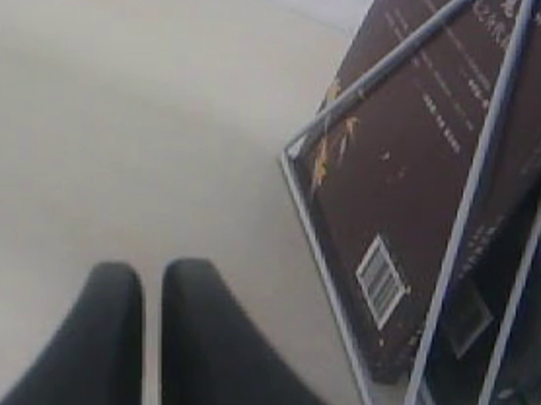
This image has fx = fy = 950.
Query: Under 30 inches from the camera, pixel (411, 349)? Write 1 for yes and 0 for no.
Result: 1
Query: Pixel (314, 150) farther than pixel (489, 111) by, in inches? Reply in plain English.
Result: Approximately 5.2 inches.
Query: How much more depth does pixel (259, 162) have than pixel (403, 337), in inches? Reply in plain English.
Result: Roughly 4.3 inches.
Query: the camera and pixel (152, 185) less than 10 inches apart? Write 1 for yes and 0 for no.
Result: 0
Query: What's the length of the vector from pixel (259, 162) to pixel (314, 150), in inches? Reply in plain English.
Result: Somewhere around 1.2 inches.
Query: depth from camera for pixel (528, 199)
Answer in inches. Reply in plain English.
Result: I'd say 14.9 inches.
